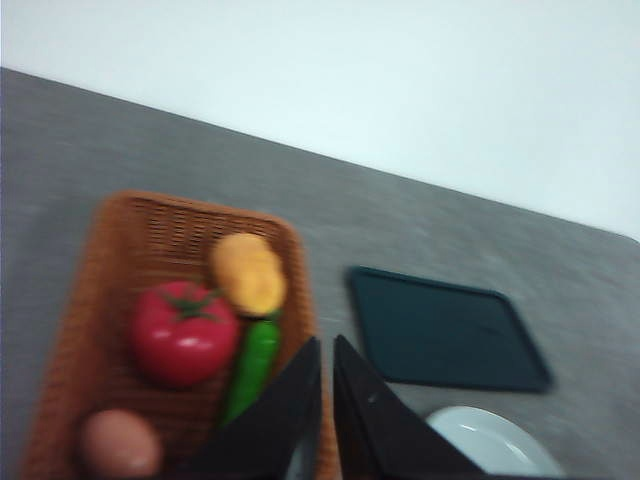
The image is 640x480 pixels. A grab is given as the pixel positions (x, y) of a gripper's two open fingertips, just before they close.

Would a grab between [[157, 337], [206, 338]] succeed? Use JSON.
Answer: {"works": false, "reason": "too_narrow"}

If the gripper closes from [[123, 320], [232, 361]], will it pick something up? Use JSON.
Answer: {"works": true}

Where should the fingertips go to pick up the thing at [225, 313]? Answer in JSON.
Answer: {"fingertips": [[124, 319], [236, 349]]}

